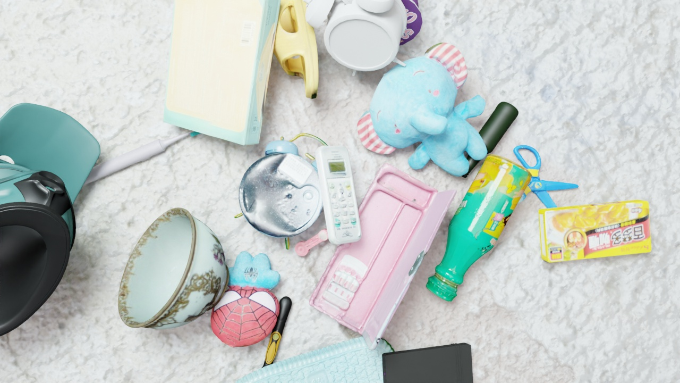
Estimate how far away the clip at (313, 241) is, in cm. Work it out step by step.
Edges: (296, 252), (327, 233)
Actual size: about 5.4 cm
Size in pixels = sqrt((327 - 296)^2 + (252 - 233)^2) = 36 px
Focal length: about 490 px
Distance from the camera = focal length * actual size / size in pixels = 490 * 5.4 / 36 = 73.5 cm
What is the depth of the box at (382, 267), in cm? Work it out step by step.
Edges: (420, 181), (342, 325)
Actual size: about 22.0 cm
Size in pixels = sqrt((420 - 342)^2 + (325 - 181)^2) = 164 px
Distance from the camera = focal length * actual size / size in pixels = 490 * 22.0 / 164 = 65.7 cm
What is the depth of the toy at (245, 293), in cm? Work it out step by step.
Edges: (266, 255), (230, 346)
Actual size: about 13.6 cm
Size in pixels = sqrt((266 - 230)^2 + (346 - 255)^2) = 98 px
Distance from the camera = focal length * actual size / size in pixels = 490 * 13.6 / 98 = 68.0 cm
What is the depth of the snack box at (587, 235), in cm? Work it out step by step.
Edges: (540, 236), (649, 225)
Actual size: about 15.9 cm
Size in pixels = sqrt((649 - 540)^2 + (236 - 225)^2) = 110 px
Distance from the camera = focal length * actual size / size in pixels = 490 * 15.9 / 110 = 70.8 cm
